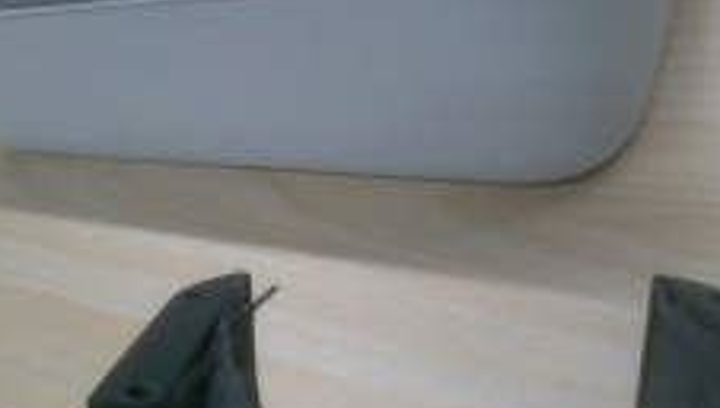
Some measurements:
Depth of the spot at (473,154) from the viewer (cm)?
20.8 cm.

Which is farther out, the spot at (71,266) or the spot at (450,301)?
The spot at (71,266).

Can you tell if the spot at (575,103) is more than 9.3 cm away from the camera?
Yes.

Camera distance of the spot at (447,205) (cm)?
22.0 cm.

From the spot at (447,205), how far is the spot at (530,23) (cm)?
7.1 cm.

